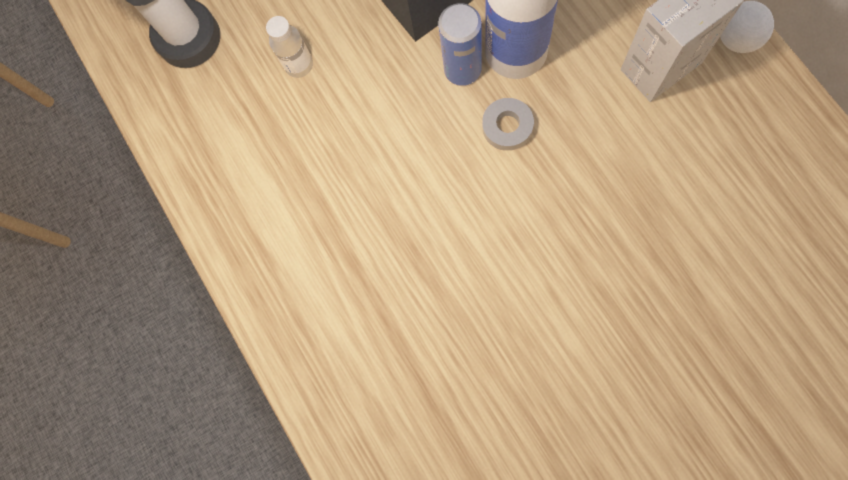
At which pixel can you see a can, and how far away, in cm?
(461, 43), 86.0 cm

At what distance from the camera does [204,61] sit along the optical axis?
1.02m

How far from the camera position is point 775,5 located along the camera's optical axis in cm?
146.7

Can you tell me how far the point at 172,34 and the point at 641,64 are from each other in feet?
2.09

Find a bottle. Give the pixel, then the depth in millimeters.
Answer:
(289, 47), 929 millimeters

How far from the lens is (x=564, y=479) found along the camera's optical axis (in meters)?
0.86

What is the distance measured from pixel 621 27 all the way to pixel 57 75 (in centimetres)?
148.4

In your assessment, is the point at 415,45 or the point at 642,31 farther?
the point at 415,45

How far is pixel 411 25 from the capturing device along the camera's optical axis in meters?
0.96

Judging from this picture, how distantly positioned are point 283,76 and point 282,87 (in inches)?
0.67

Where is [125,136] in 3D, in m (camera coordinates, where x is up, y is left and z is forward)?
(0.150, 0.433, 1.010)

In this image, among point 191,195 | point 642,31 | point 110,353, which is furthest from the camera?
point 110,353

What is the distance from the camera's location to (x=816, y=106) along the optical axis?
0.94m

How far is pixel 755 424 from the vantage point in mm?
859

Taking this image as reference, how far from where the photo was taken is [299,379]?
0.92 meters

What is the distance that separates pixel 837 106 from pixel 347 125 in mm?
665

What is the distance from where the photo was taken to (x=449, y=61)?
3.012 ft

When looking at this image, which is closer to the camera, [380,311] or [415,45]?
[380,311]

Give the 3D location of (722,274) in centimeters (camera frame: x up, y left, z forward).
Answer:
(-4.5, -38.6, 90.0)
